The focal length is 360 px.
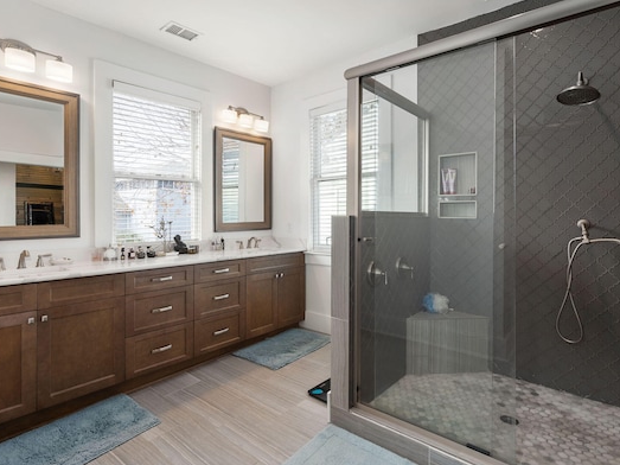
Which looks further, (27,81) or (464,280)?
(27,81)

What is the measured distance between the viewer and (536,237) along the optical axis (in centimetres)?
243

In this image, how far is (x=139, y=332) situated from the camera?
8.13ft

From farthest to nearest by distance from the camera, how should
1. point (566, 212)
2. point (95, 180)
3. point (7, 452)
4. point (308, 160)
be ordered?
point (308, 160), point (95, 180), point (566, 212), point (7, 452)

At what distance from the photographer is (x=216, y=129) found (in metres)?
3.60

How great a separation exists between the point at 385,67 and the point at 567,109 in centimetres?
129

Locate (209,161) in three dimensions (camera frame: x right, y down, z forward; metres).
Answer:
(-1.02, -0.71, 3.56)

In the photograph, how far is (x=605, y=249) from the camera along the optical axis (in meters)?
2.21

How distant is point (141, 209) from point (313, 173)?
1.75 metres

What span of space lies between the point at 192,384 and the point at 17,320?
1.18 metres

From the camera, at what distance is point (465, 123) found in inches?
79.0

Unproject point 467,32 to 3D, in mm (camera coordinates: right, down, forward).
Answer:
(741, -941, 1666)

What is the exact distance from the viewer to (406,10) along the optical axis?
2.67m

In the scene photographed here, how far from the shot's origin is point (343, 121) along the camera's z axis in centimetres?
362

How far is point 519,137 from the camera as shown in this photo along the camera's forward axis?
7.87ft

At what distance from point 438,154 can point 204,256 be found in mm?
2035

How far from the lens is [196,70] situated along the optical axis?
3448 millimetres

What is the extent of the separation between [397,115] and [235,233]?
7.47 feet

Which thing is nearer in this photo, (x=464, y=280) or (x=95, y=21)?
(x=464, y=280)

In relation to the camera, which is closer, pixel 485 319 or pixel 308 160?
pixel 485 319

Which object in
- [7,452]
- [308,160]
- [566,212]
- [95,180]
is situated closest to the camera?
[7,452]

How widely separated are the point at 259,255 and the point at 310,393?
132cm

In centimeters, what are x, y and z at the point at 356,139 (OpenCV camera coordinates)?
(26, -54, 203)
